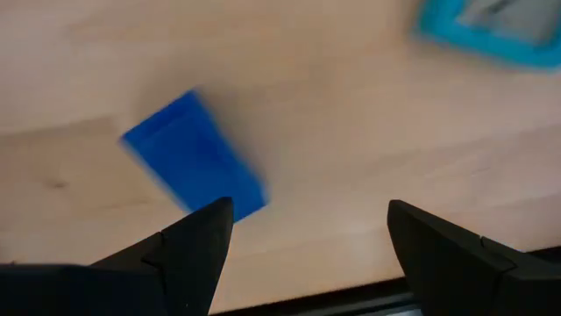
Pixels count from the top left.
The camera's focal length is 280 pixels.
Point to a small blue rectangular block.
column 195, row 164
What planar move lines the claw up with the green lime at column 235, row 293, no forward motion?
can't see any green lime
